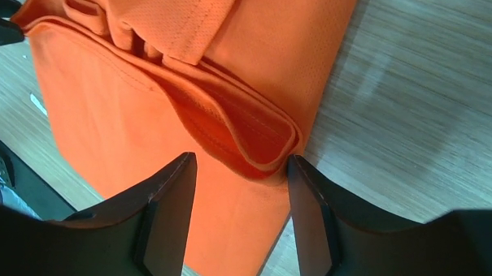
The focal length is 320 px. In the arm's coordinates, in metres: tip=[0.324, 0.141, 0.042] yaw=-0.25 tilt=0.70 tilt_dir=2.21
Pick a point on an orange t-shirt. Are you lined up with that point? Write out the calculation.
Orange t-shirt: at (91, 89)
Where the gripper would land, going straight down: (242, 157)
Error right in the image ≈ -0.141 m
Error up in the image ≈ 0.000 m
Image right, in the arm's axes = (cos(yaw), sin(yaw)) = (cos(-0.25), sin(-0.25)) = (0.969, -0.247)
Image up, in the arm's axes = (-sin(yaw), cos(yaw)) = (0.247, 0.969)
Move = error right × image right + error up × image up = -0.141 × (0.969, -0.247) + 0.000 × (0.247, 0.969) = (-0.137, 0.035) m
Goal = tip + move = (0.324, 0.141) + (-0.137, 0.035) = (0.187, 0.176) m
Distance to move = √((-0.137)² + 0.035²) = 0.141 m
Lined up (within 0.02 m)? 0.141 ≥ 0.02, so no
